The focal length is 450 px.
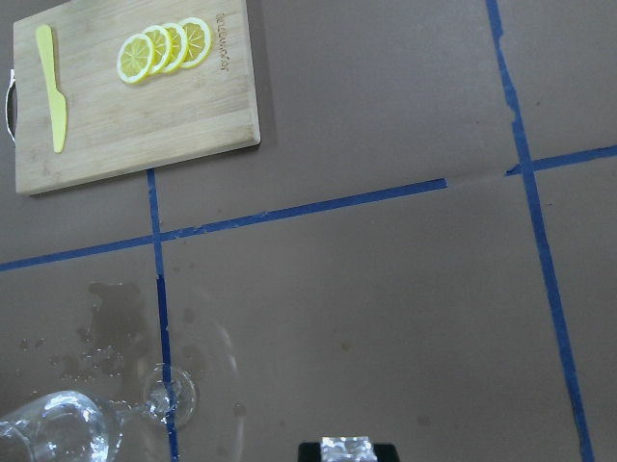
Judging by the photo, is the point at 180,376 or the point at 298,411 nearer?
the point at 298,411

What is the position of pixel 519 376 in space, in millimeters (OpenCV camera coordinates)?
(185, 130, 393)

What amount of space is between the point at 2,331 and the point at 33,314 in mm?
54

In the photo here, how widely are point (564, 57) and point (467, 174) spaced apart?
138 mm

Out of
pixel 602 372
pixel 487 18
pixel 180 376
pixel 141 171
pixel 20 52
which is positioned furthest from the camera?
pixel 20 52

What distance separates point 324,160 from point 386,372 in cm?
22.0

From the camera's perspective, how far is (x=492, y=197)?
416 mm

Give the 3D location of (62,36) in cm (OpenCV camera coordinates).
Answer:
(-31.5, -24.7, 56.6)

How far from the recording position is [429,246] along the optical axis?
16.80 inches

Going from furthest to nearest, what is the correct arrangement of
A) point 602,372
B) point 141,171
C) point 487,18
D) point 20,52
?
1. point 20,52
2. point 141,171
3. point 487,18
4. point 602,372

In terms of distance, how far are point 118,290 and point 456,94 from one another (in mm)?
428

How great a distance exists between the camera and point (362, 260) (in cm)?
44.3

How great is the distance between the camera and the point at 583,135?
39.9 centimetres

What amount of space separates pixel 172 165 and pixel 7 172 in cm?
25.3

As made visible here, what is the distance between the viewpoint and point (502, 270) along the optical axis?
1.333 ft

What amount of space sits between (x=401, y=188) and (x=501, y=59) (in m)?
0.155

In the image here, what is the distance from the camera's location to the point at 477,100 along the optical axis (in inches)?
16.88

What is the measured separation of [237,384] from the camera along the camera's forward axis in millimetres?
466

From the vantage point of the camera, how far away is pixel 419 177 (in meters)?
0.436

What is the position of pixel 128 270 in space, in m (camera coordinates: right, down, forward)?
(-0.211, 0.048, 0.519)

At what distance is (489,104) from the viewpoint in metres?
0.425

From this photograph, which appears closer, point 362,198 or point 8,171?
point 362,198

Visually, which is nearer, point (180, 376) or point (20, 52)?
point (180, 376)
